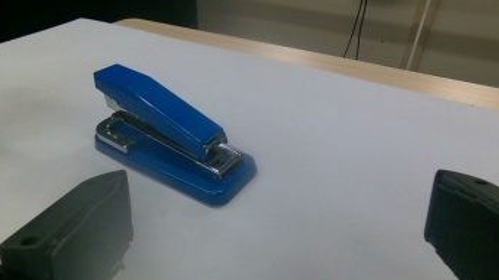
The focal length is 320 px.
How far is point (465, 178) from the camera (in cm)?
8.6
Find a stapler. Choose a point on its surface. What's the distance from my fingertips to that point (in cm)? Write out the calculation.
Where the fingertips would meet: at (274, 179), depth: about 11.2 cm
Stapler: at (157, 135), depth: about 22.9 cm
Ahead = object depth - fingertip depth = 22.9 - 11.2 = 11.7 cm
Right of the fingertips: about -7.4 cm
Down from the fingertips: about -2.5 cm
Straight-line distance = sqrt(ahead^2 + right^2 + down^2) = sqrt(11.7^2 + (-7.4)^2 + (-2.5)^2) = 14.1 cm
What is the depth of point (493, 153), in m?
0.241
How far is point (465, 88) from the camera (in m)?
0.369
